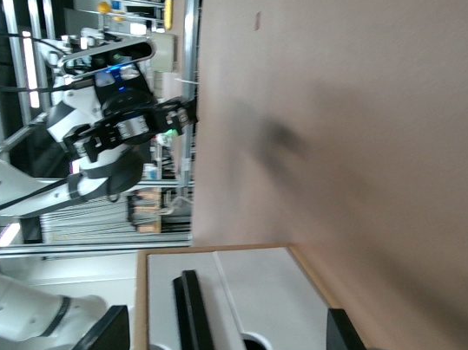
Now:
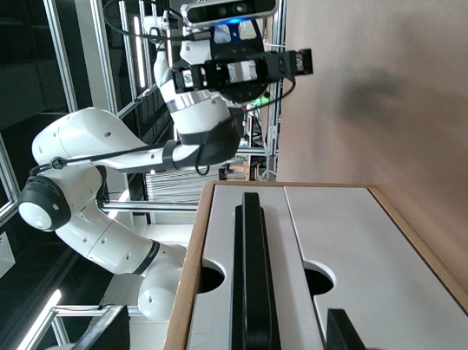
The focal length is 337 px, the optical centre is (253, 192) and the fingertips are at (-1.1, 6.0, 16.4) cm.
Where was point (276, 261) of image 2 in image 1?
[218, 336]
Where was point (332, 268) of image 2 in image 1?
[267, 337]
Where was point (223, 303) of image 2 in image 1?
out of view
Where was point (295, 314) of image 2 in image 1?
out of view
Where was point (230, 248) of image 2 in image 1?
[174, 328]
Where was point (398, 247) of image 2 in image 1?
[318, 309]
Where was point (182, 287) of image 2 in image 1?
out of view
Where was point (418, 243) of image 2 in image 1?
[334, 303]
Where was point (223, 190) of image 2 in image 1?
[157, 260]
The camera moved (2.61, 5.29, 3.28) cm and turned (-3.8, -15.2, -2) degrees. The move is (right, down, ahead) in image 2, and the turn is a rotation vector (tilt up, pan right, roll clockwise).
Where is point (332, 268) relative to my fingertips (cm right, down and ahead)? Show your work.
Match in image 1: (267, 337)
Lens distortion: small
Without the rotation = (267, 337) rotated by (3.8, 15.2, 2) degrees = (353, 319)
Shift in y = 319 - 268 = 51 px
Pixels from centre = 319 - 192 = 127 px
Depth = (focal length * move down - pixels from centre * move ahead) / shift = (337 * 5.29 - 127 * 3.28) / 51 = (1782.73 - 416.56) / 51 = 1366.17 / 51 = 26.8 cm
Right of the camera = (x - centre x) * depth / focal length = (332 - 253) * 26.8 / 337 = 6.3 cm
Down from the camera = (y - centre y) * depth / focal length = (268 - 192) * 26.8 / 337 = 6.0 cm
Offset = (right, down, depth) - fingertips = (6.3, 6.0, 26.8) - (-1.1, 6.0, 16.4) = (7.4, 0.0, 10.4) cm
Between the fingers? no
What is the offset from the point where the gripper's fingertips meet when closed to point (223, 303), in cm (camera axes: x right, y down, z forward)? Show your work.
Match in image 1: out of view, so can't triangulate
Estimated depth ≈ 22.1 cm
Right of the camera = (x - centre x) * depth / focal length = (223 - 253) * 22.1 / 337 = -2.0 cm
Down from the camera = (y - centre y) * depth / focal length = (303 - 192) * 22.1 / 337 = 7.3 cm
Offset = (right, down, depth) - fingertips = (-2.0, 7.3, 22.1) - (-1.1, 6.0, 16.4) = (-0.9, 1.3, 5.7) cm
Between the fingers? no
